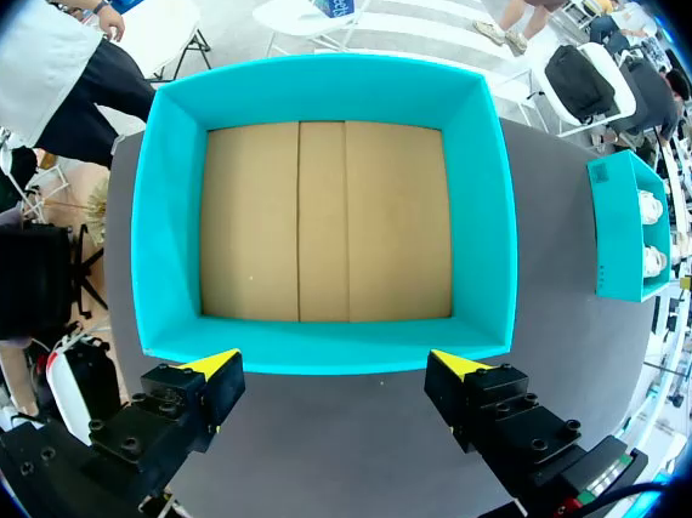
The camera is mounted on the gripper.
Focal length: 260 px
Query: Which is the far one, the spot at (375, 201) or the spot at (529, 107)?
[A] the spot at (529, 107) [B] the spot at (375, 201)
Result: A
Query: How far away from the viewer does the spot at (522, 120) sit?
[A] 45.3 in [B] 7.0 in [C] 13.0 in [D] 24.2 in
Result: A
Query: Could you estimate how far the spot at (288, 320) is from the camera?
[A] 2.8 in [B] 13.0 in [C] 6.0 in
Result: B
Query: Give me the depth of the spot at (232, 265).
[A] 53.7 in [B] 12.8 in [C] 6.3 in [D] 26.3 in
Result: B
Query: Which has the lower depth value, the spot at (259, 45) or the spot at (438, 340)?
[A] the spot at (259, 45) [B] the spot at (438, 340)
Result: B
